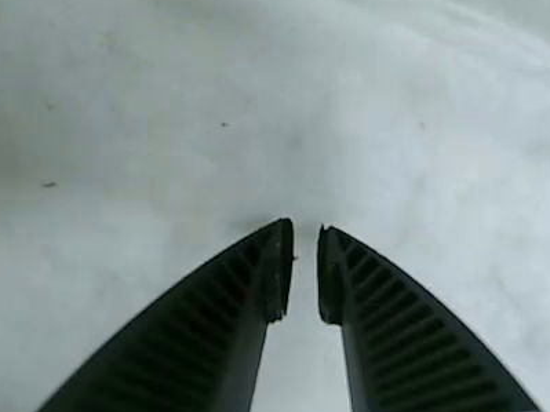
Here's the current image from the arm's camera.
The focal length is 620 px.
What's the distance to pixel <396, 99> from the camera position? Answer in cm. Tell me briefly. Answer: From where the picture was taken, pixel <396, 99> is about 11.8 cm away.
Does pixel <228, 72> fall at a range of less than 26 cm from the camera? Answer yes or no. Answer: Yes
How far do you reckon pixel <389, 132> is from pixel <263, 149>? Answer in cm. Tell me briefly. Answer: The real-world distance between pixel <389, 132> and pixel <263, 149> is approximately 2.5 cm.
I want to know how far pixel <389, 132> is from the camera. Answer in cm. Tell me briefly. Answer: The range from the camera to pixel <389, 132> is 12.0 cm.
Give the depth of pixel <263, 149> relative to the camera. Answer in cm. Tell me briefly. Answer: The camera sees pixel <263, 149> at a depth of 12.5 cm.
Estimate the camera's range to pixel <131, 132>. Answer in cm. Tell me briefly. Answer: Relative to the camera, pixel <131, 132> sits at a depth of 12.7 cm.
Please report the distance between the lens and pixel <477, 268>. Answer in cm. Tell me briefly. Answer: Measured from the camera, pixel <477, 268> is 13.1 cm away.
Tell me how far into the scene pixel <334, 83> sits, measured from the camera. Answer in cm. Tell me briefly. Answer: In this image, the depth of pixel <334, 83> is roughly 11.8 cm.
